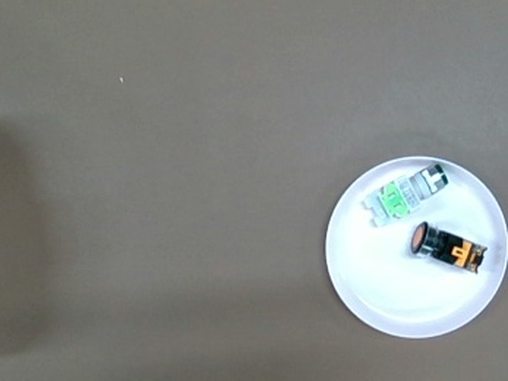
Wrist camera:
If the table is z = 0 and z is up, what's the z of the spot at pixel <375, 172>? 0.015 m
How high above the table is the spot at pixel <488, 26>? 0.000 m
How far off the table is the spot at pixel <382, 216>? 0.017 m
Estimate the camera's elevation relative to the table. 0.591 m
